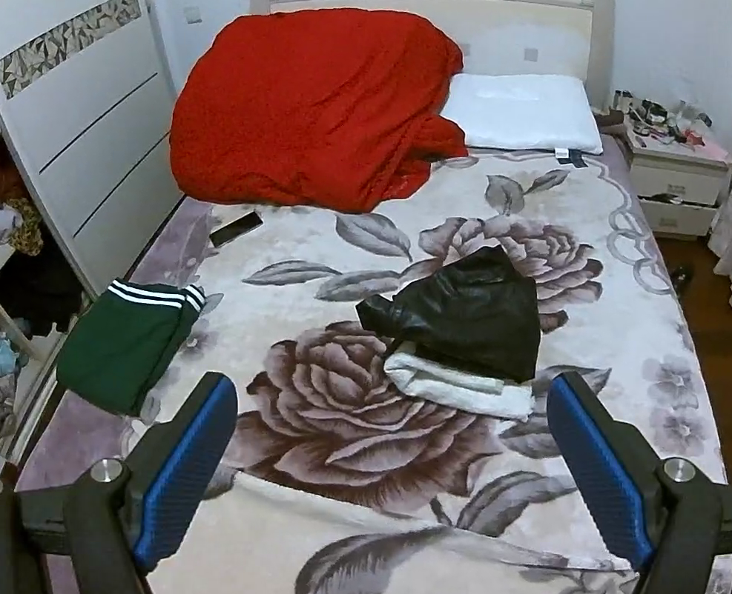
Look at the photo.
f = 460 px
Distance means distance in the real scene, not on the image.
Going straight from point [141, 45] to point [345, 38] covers 34in.
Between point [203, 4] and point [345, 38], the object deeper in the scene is point [203, 4].
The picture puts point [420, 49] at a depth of 45in.
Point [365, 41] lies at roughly 44in from the camera.
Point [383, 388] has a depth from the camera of 30in.
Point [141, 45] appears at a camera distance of 54in.
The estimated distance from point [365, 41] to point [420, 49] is 7in.
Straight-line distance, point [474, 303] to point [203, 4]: 59in.
